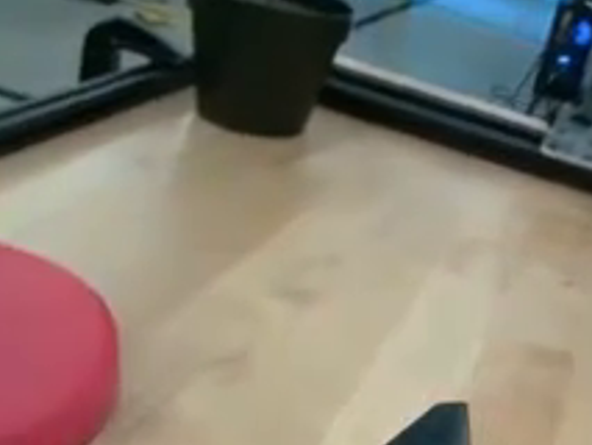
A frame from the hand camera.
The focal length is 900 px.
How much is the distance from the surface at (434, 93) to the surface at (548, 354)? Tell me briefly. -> Approximately 414 millimeters.
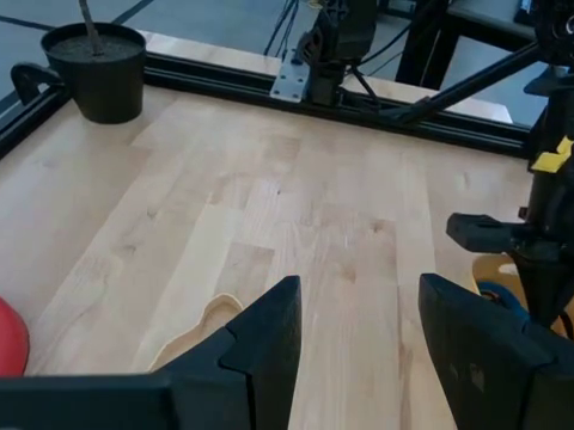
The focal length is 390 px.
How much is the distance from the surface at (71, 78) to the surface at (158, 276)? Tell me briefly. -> Approximately 284 millimeters.
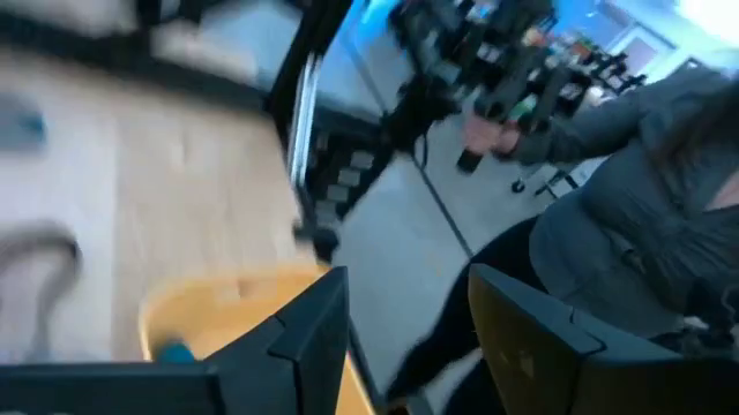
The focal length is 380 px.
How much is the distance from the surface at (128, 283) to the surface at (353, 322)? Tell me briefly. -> Approximately 1214 millimeters.
